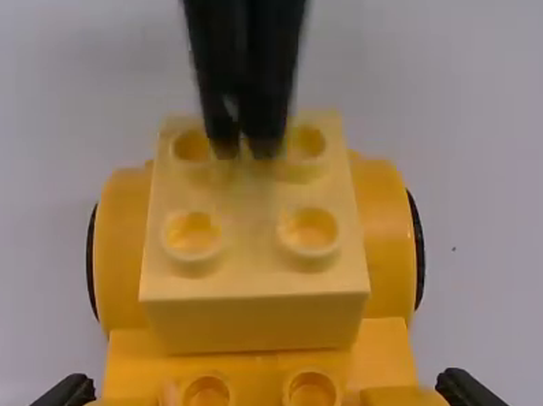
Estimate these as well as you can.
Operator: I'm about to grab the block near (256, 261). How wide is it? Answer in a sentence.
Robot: A gripper closing on the block near (256, 261) needs an opening of about 1.2 in.
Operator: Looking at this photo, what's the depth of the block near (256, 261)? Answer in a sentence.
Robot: The block near (256, 261) appears at a camera distance of 3.0 in.
